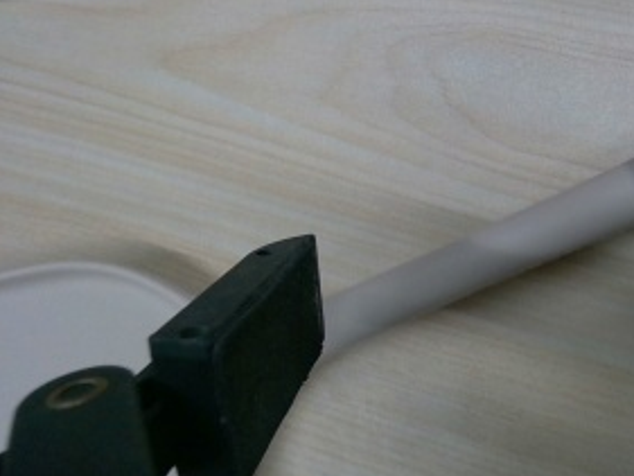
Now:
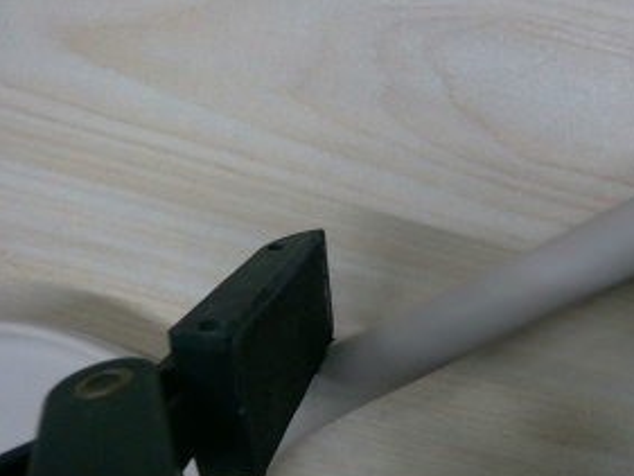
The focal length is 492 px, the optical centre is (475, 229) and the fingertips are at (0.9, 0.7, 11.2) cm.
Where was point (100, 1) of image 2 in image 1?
[185, 29]
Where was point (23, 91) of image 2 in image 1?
[128, 98]
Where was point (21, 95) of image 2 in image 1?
[126, 101]
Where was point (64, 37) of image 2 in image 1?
[158, 57]
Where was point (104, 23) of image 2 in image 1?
[187, 46]
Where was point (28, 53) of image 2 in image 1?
[133, 69]
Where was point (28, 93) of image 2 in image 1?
[131, 100]
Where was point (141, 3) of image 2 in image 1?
[213, 30]
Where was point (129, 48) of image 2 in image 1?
[203, 64]
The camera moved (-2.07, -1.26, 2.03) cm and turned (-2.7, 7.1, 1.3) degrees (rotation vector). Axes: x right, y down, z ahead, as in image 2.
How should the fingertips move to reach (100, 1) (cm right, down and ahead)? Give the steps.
In image 1: (185, 29)
Lens distortion: small, but the point shifts too little to triangulate reliably
Depth by eye ~ 11.9 cm
Right of the camera ~ -9.2 cm
Down from the camera ~ -5.6 cm
Offset = (right, down, depth) - fingertips = (-9.2, -5.6, 11.9) - (0.9, 0.7, 11.2) = (-10.1, -6.3, 0.7) cm
Would closing now pinch that exact spot? no
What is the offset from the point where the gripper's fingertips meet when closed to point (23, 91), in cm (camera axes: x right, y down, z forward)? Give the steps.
In image 1: (128, 98)
Lens distortion: small
Without the rotation = (128, 98) rotated by (2.7, -7.1, -1.3) degrees = (18, 67)
Shift in y = 67 - 91 = -24 px
Pixels from centre = 67 - 229 = -162 px
Depth = (focal length * move down - pixels from centre * move ahead) / shift = (492 * (-1.26) - (-162) * 2.03) / (-24) = (-619.92 - (-328.86)) / (-24) = -291.06 / (-24) = 12.1 cm
Right of the camera = (x - centre x) * depth / focal length = (23 - 475) * 12.1 / 492 = -11.1 cm
Down from the camera = (y - centre y) * depth / focal length = (91 - 229) * 12.1 / 492 = -3.4 cm
Offset = (right, down, depth) - fingertips = (-11.1, -3.4, 12.1) - (0.9, 0.7, 11.2) = (-12.0, -4.1, 0.9) cm
Would closing now pinch that exact spot? no
